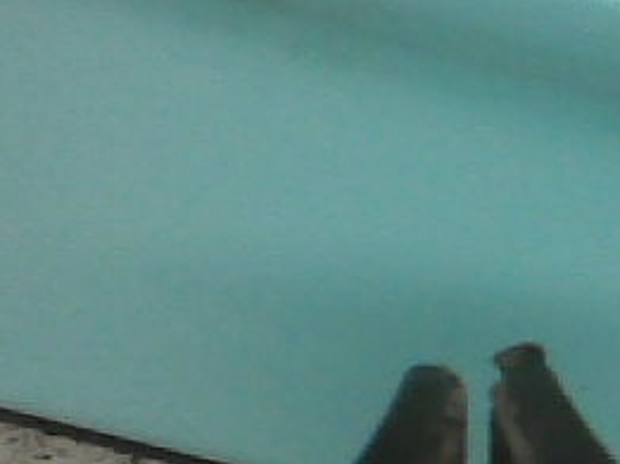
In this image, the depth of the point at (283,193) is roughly 6.5 inches.
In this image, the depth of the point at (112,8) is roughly 6.1 inches.
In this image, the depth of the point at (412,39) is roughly 5.8 inches.
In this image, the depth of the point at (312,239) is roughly 6.6 inches.
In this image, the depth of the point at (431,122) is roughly 6.1 inches.
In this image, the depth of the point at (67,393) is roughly 7.8 inches.
